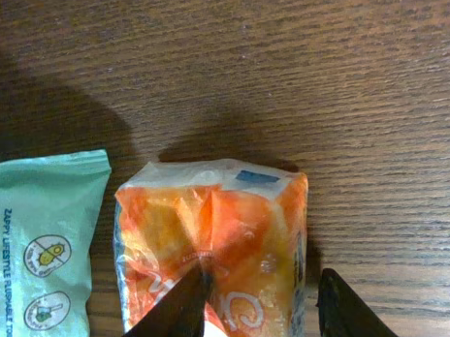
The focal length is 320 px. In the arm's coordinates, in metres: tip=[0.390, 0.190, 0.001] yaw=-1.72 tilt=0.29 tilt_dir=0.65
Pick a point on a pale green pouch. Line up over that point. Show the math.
Pale green pouch: pixel (26, 200)
Going straight down, the gripper lands at: (257, 285)
Error right in the image ≈ -0.068 m
Error up in the image ≈ 0.025 m
Image right, in the arm's axes = (cos(yaw), sin(yaw)) = (cos(-1.72), sin(-1.72)) = (-0.149, -0.989)
Image up, in the arm's axes = (-sin(yaw), cos(yaw)) = (0.989, -0.149)
Move = error right * image right + error up * image up = -0.068 * (-0.149, -0.989) + 0.025 * (0.989, -0.149) = (0.035, 0.064) m
New position = tip + move = (0.390, 0.190) + (0.035, 0.064) = (0.425, 0.254) m
Length of the move = sqrt(0.035^2 + 0.064^2) = 0.073 m
Lined up to begin with (within 0.02 m)? 0.073 >= 0.02, so no
